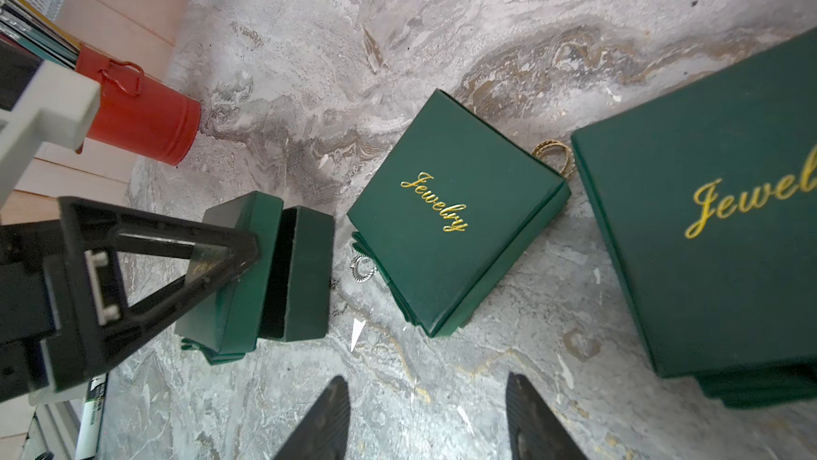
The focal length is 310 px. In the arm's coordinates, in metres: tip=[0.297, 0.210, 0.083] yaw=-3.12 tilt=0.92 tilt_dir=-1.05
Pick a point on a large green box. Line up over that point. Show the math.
Large green box: at (758, 189)
Spot straight below the gripper: (509, 367)
Gap right in the picture ≈ 0.093 m
Gap up in the picture ≈ 0.056 m
Picture right, in the arm's axes = (cos(yaw), sin(yaw)) = (cos(-3.12), sin(-3.12)) = (-1.000, -0.022)
Picture up, in the arm's axes = (-sin(yaw), cos(yaw)) = (0.022, -1.000)
Move = gap right × picture right + gap up × picture up = 0.093 × (-1.000, -0.022) + 0.056 × (0.022, -1.000) = (-0.092, -0.058) m
Goal = tip + move = (0.297, 0.210) + (-0.092, -0.058) = (0.205, 0.152) m
Distance to move = √((-0.092)² + (-0.058)²) = 0.109 m
Lined up to begin with (within 0.02 m)? 0.109 ≥ 0.02, so no
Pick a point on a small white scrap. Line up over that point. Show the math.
Small white scrap: at (357, 329)
Spot straight below the gripper: (509, 367)
Gap right in the picture ≈ -0.100 m
Gap up in the picture ≈ 0.015 m
Picture right, in the arm's axes = (cos(yaw), sin(yaw)) = (cos(-3.12), sin(-3.12)) = (-1.000, -0.022)
Picture up, in the arm's axes = (-sin(yaw), cos(yaw)) = (0.022, -1.000)
Move = gap right × picture right + gap up × picture up = -0.100 × (-1.000, -0.022) + 0.015 × (0.022, -1.000) = (0.100, -0.013) m
Goal = tip + move = (0.297, 0.210) + (0.100, -0.013) = (0.397, 0.197) m
Distance to move = √(0.100² + (-0.013)²) = 0.101 m
Lined up to begin with (within 0.02 m)? 0.101 ≥ 0.02, so no
